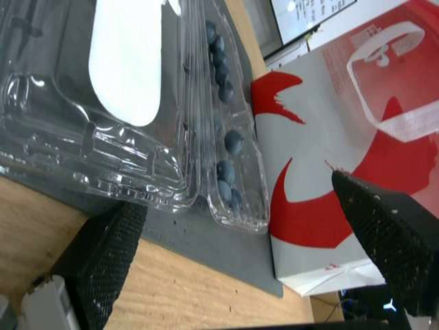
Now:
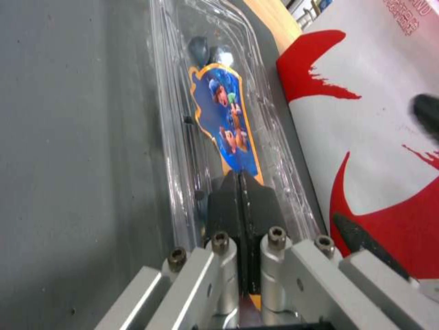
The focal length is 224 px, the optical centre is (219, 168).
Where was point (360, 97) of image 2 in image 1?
[305, 123]
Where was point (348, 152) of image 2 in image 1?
[291, 157]
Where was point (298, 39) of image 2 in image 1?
[270, 73]
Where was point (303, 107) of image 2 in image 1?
[265, 120]
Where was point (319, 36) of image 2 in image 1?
[285, 76]
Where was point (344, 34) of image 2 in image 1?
[301, 81]
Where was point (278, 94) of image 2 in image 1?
[249, 104]
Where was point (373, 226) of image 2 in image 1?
[298, 210]
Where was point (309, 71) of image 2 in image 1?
[274, 97]
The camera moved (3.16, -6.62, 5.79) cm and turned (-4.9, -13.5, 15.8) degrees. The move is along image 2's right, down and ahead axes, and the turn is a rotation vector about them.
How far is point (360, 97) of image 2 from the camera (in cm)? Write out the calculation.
Same point in image 1: (305, 123)
Lens distortion: small, but non-square pixels can throw off triangulation
Estimated depth ≈ 24.3 cm
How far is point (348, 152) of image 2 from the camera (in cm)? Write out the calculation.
Same point in image 1: (291, 157)
Lens distortion: small
With the camera's turn undone = (291, 157) rotated by (4.9, 13.5, -15.8) degrees = (346, 106)
Shift in y = 106 - 152 = -46 px
Pixels from centre = 106 - 168 = -62 px
Depth = (focal length * move down - pixels from centre * move ahead) / shift = (224 * (-6.62) - (-62) * 5.79) / (-46) = (-1482.88 - (-358.98)) / (-46) = -1123.9 / (-46) = 24.4 cm
